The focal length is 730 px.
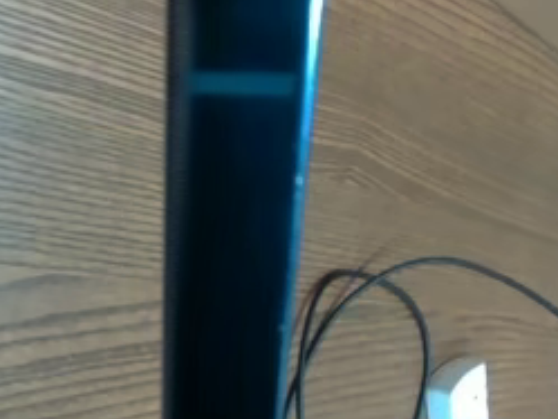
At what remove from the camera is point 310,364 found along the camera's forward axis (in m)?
0.49

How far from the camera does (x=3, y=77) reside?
0.30 metres

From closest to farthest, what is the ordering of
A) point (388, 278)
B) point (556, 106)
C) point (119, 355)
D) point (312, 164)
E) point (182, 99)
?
point (182, 99) → point (119, 355) → point (312, 164) → point (388, 278) → point (556, 106)

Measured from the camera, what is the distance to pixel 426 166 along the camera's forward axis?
0.57 m

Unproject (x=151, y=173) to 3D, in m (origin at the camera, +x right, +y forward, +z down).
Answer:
(-0.066, 0.370, -0.018)

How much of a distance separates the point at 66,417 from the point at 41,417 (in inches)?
0.55

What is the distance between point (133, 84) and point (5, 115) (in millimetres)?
72

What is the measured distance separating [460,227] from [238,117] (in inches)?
23.43

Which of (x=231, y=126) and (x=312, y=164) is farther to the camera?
(x=312, y=164)

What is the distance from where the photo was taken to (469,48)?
607 mm

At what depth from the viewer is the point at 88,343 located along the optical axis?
0.35m

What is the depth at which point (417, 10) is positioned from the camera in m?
0.55

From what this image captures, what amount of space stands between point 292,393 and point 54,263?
0.670 feet

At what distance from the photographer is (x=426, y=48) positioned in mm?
558

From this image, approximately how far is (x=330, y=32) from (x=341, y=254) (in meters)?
0.14

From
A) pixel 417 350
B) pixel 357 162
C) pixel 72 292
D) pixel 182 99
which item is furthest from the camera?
pixel 417 350

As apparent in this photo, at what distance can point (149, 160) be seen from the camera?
36.8cm

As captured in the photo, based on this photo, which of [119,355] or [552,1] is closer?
[119,355]

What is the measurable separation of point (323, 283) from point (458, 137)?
0.633 ft

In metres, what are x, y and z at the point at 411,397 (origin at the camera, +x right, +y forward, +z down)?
(0.103, 0.593, 0.151)

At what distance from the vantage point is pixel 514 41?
66.4 cm

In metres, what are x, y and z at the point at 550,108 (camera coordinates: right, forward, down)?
(0.253, 0.735, -0.095)

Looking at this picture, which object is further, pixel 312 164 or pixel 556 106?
pixel 556 106
